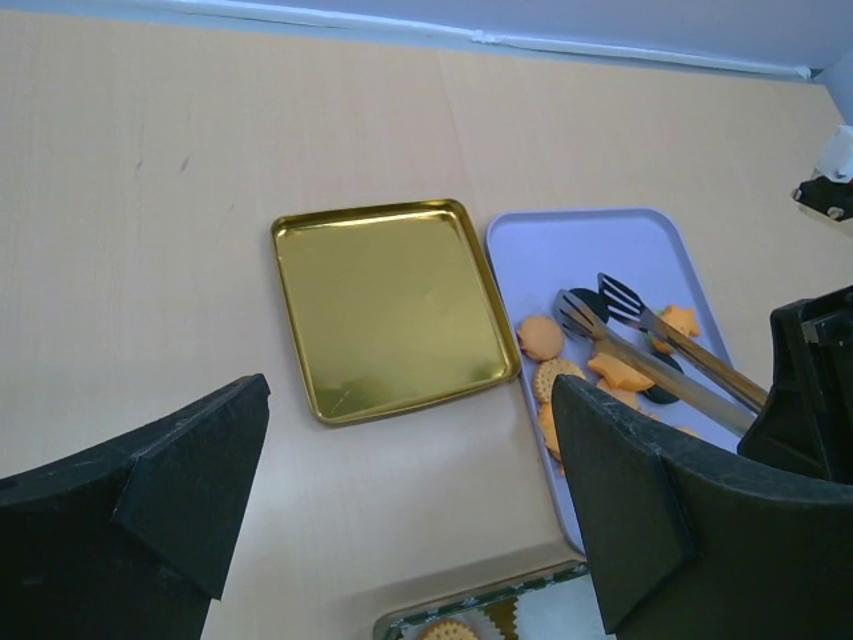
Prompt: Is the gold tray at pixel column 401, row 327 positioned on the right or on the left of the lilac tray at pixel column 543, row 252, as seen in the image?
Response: Left.

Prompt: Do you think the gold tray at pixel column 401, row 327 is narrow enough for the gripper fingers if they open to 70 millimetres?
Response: No.

